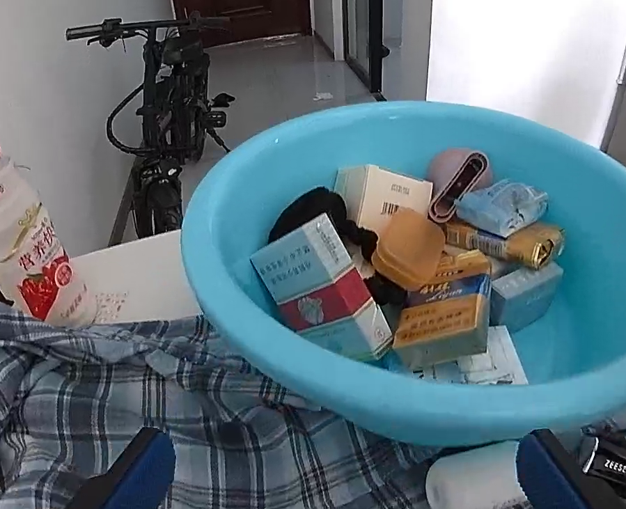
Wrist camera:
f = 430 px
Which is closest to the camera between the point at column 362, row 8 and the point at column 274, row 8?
the point at column 362, row 8

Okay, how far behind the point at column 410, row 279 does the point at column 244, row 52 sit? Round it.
about 11 ft

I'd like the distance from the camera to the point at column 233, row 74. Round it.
about 10 ft

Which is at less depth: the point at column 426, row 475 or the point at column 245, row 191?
the point at column 426, row 475

